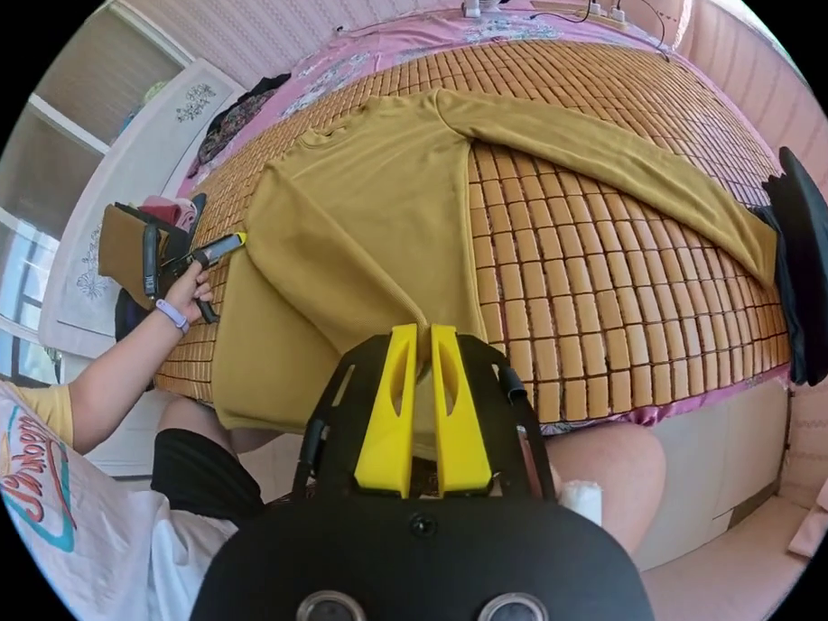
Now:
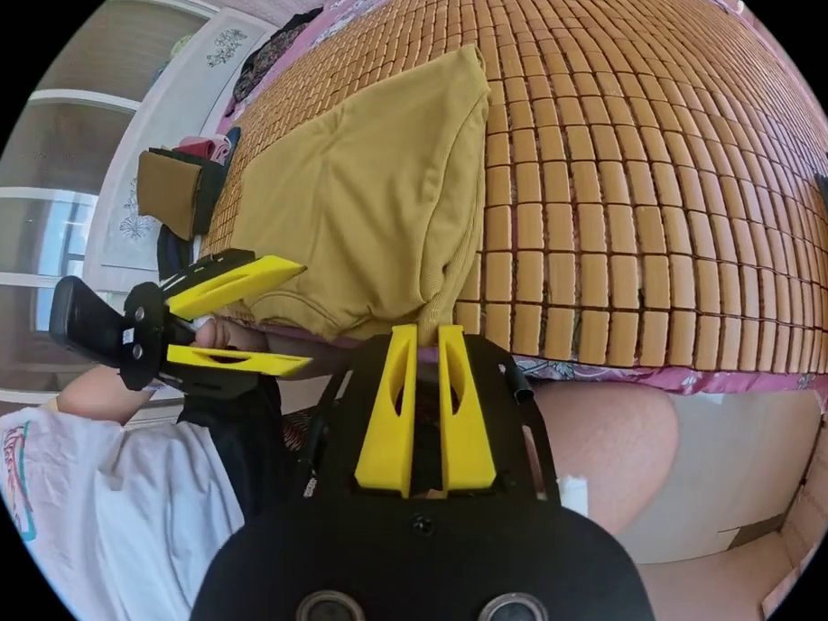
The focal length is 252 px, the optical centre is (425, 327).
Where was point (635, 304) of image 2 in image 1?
[604, 369]
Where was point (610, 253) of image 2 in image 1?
[580, 332]
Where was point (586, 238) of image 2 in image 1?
[561, 324]
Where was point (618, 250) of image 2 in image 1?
[586, 330]
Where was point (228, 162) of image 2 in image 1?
[193, 230]
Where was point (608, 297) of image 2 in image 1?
[582, 368]
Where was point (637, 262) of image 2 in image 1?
[601, 337]
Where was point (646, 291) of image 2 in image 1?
[610, 358]
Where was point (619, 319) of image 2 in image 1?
[594, 383]
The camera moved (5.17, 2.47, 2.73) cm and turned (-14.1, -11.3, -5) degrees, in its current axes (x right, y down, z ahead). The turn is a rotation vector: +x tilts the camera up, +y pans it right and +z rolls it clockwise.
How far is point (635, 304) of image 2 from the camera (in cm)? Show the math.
Match in image 1: (604, 369)
Lens distortion: too large to triangulate
Estimated depth ≈ 13.6 cm
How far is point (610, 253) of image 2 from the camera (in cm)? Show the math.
Match in image 1: (580, 332)
Lens distortion: too large to triangulate
Estimated depth ≈ 14.4 cm
